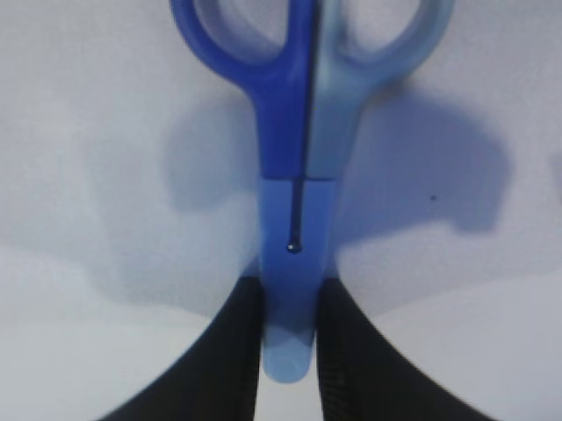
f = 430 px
Relative to the gripper, where exactly is the blue scissors at <299, 176>: left/right, above/below, ahead/behind? [millimeters] Just the number. Use signs: + is left and up and forward.
Answer: [-1, +43, -13]
